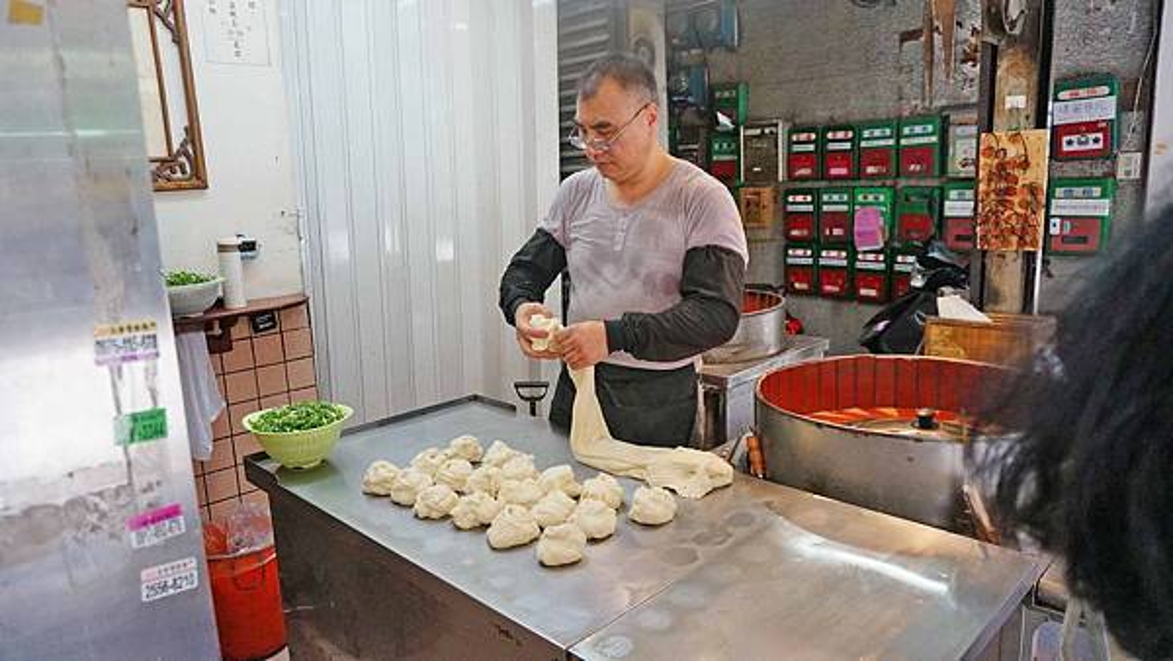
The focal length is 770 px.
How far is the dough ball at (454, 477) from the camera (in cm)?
151.5
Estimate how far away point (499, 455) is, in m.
1.630
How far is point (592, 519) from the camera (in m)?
1.294
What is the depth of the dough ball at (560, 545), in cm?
121.7
